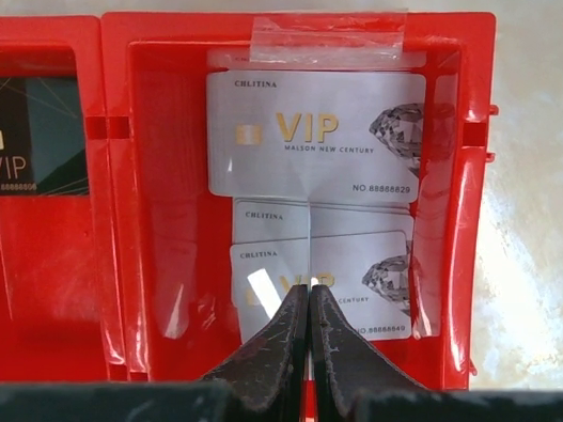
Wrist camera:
Q: Depth to the spot at pixel (192, 107), please. No need to be exact. Reply in plain English.
A: That's 0.20 metres.
Q: How far back from the lens is the spot at pixel (483, 354)? No need to be exact. Reply in plain English.
A: I'd estimate 0.23 metres.
Q: The spot at pixel (364, 348): more than 0.04 metres from the lens or not?
A: yes
